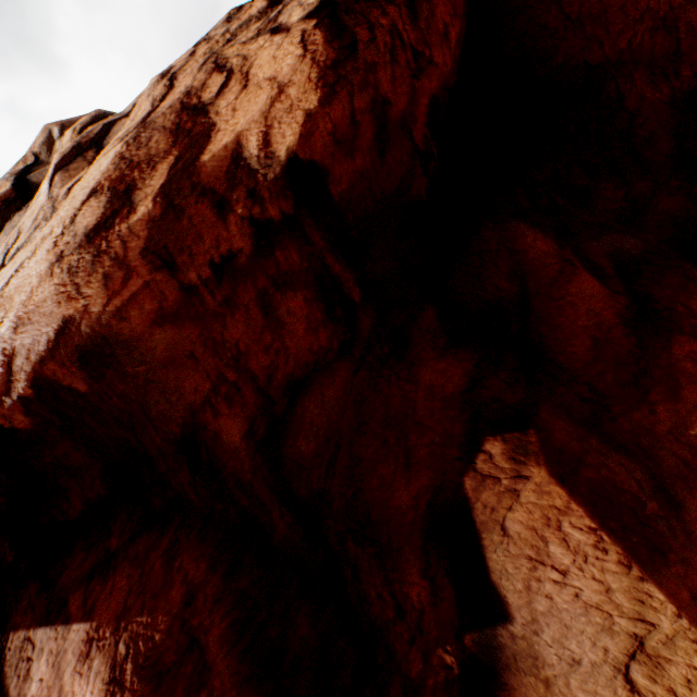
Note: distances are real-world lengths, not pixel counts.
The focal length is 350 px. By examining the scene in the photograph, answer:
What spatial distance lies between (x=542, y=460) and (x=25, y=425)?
13.7 ft

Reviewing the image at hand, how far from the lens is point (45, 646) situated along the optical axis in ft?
9.50

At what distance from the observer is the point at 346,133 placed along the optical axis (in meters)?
3.08

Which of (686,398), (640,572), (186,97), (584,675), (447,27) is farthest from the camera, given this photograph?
(186,97)

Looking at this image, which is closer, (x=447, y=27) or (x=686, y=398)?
(x=686, y=398)

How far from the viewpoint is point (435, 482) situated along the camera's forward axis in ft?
8.45

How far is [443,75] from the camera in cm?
358

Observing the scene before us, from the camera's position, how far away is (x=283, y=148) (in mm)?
3002

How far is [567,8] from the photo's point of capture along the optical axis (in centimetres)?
447

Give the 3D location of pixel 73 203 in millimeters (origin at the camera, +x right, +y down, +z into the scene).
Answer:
(-3024, -1599, 3832)

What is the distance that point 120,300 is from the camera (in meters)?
2.97

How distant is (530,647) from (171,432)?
3132mm

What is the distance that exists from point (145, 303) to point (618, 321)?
3.85 metres

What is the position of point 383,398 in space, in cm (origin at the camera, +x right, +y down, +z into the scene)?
(31, 44, 309)

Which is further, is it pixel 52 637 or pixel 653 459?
pixel 52 637

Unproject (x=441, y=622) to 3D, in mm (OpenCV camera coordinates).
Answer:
(658, 1934, 2461)

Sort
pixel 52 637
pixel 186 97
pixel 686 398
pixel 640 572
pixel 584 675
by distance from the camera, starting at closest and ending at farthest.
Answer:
pixel 640 572
pixel 584 675
pixel 686 398
pixel 52 637
pixel 186 97

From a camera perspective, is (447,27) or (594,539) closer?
(594,539)

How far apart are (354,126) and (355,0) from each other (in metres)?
1.47

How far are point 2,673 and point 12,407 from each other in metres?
2.20

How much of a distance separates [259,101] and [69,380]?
3074 millimetres

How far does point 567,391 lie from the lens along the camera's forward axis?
2.68 m

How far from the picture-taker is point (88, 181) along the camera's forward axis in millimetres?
4004
